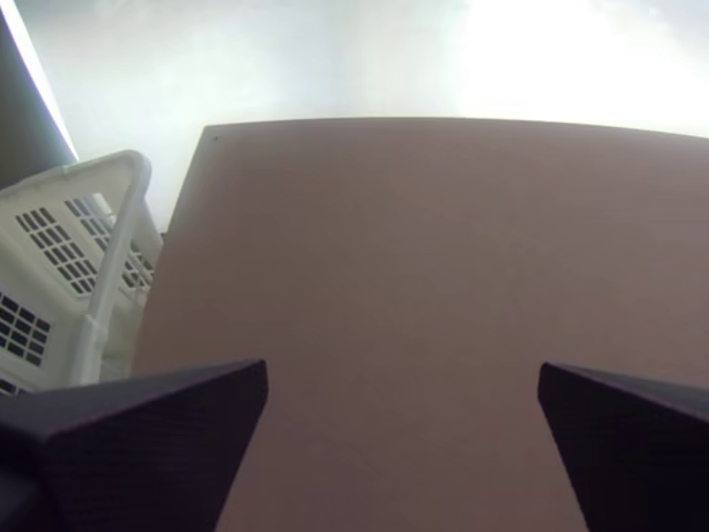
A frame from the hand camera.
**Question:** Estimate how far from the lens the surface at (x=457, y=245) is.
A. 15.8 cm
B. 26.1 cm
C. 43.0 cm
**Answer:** C

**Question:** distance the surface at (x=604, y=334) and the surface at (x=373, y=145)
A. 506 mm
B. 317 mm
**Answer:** B

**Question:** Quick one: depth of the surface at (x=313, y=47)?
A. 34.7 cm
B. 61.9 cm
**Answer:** B

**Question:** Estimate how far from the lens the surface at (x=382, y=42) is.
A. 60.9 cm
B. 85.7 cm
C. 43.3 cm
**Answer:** A

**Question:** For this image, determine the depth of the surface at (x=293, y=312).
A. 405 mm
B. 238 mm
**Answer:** A

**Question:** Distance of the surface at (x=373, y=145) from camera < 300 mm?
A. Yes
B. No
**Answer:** B

